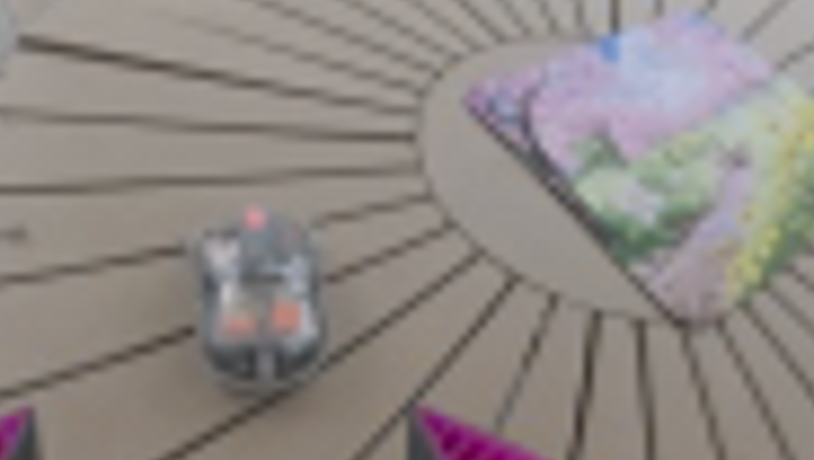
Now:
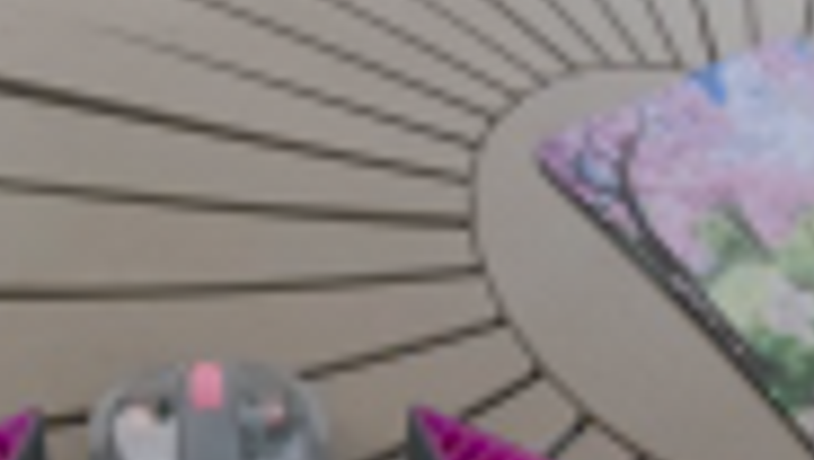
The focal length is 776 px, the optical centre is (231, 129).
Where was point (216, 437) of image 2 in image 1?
[258, 240]
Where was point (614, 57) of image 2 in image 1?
[536, 31]
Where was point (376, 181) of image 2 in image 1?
[355, 114]
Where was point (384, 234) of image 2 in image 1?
[358, 145]
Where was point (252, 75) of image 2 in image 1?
[274, 46]
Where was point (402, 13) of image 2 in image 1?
[380, 0]
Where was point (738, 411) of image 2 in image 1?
[586, 257]
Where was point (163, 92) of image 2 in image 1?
[215, 59]
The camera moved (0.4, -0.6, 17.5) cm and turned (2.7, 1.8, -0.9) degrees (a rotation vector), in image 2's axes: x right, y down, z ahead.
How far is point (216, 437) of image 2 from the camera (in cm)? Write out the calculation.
Same point in image 1: (258, 240)
Lens distortion: too large to triangulate
Depth by eye ≈ 17.7 cm
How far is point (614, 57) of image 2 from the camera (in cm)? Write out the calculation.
Same point in image 1: (536, 31)
Lens distortion: too large to triangulate
Depth by eye ≈ 38.0 cm
